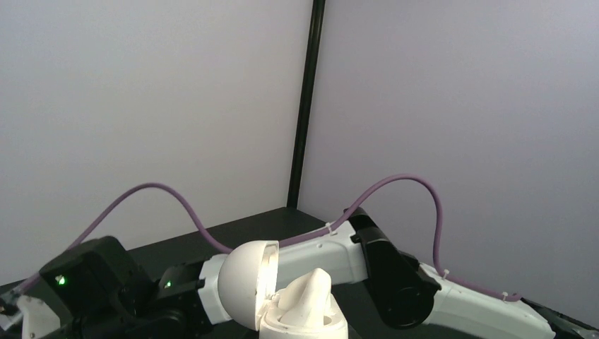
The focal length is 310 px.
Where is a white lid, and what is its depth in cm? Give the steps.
Pixel: (250, 265)
Opposite edges: (217, 280), (274, 286)
Apparent size = sqrt((274 - 217)^2 + (286 - 280)^2) = 57 px
Actual size ≈ 5.5 cm
Distance from the camera = focal length * actual size / apparent size = 310 * 5.5 / 57 = 29.9 cm
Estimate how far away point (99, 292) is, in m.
0.297
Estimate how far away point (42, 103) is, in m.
0.533
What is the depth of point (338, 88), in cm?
97.0
